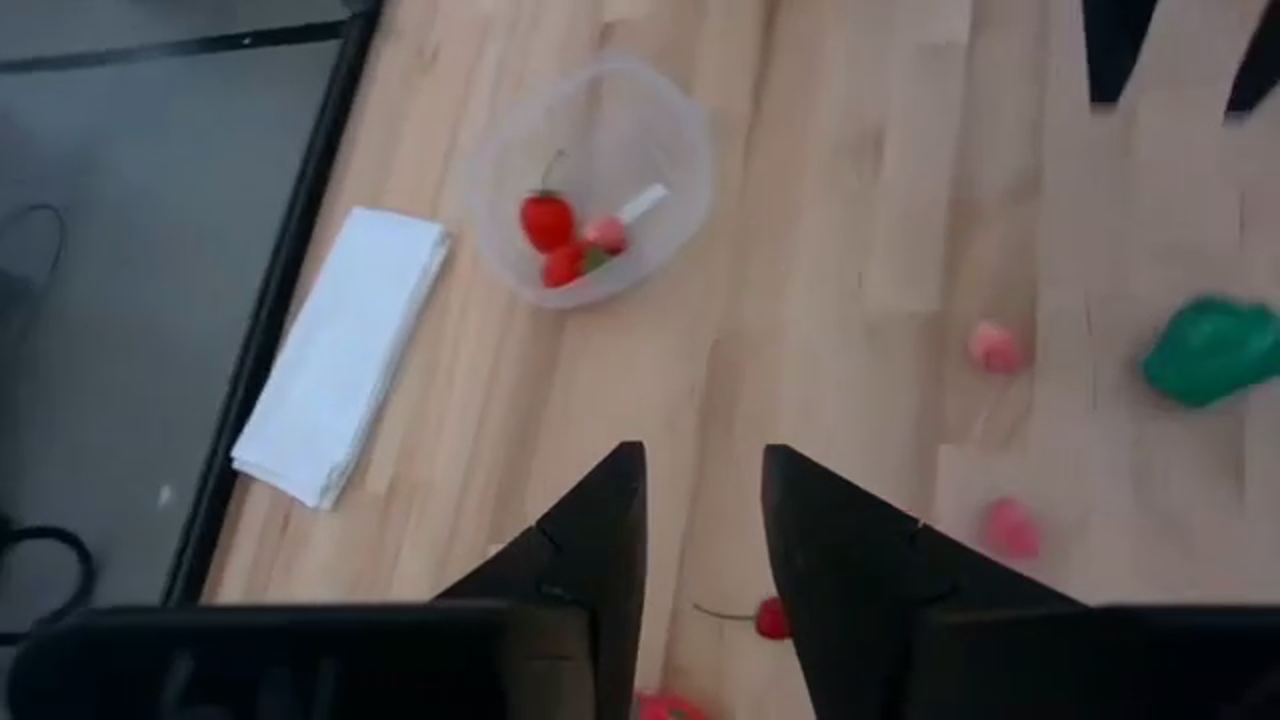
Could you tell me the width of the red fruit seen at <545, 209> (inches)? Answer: 1.5 inches
